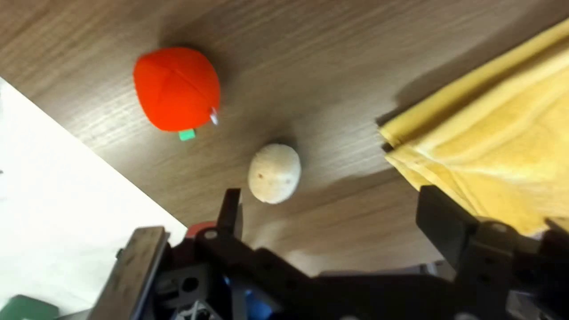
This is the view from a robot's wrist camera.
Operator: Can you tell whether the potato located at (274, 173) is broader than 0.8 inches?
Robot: Yes
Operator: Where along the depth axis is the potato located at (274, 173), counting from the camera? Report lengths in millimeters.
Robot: 251 millimeters
